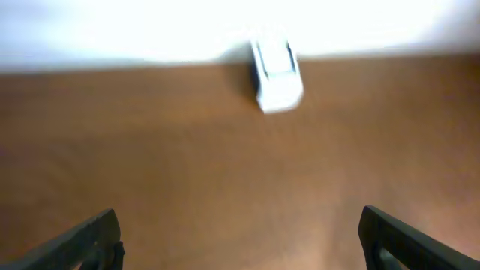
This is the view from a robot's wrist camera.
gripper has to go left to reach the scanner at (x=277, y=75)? No
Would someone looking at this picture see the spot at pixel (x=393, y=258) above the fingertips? No
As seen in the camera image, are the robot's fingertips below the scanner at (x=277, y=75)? Yes
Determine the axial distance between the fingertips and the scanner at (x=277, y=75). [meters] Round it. 0.41 meters
